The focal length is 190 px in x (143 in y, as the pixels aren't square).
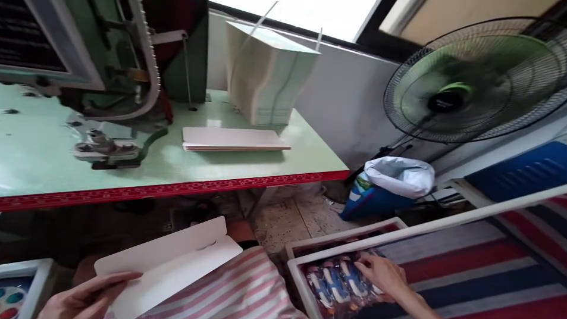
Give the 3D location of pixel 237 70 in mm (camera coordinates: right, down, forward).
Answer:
(-125, -310, 532)

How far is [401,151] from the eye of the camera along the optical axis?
1603mm

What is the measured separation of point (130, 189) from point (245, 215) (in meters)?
0.792

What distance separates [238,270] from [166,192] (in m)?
0.320

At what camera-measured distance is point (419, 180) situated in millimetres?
1065

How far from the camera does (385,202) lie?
1212mm

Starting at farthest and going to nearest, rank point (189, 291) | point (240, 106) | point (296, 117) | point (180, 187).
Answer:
point (296, 117), point (240, 106), point (189, 291), point (180, 187)

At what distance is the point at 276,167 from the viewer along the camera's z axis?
446 millimetres

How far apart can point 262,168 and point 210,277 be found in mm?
377

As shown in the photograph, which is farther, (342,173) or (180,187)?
(342,173)

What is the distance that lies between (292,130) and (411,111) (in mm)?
585

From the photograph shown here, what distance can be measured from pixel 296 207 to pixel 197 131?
1.008 m

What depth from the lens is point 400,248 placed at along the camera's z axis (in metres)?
0.801

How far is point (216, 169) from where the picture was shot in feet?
1.257

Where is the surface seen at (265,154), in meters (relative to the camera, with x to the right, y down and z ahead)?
(-0.046, -0.014, 0.476)

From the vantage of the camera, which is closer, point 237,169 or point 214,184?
point 214,184

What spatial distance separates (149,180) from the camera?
31.4 centimetres

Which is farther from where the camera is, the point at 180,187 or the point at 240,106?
the point at 240,106

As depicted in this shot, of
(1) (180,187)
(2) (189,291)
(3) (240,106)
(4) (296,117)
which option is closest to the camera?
(1) (180,187)

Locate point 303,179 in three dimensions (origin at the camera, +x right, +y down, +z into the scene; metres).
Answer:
(0.049, 0.065, 0.461)

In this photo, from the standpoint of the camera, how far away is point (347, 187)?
136.7 cm

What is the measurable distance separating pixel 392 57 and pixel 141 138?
1.174 meters

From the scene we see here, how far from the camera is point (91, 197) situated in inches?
10.95
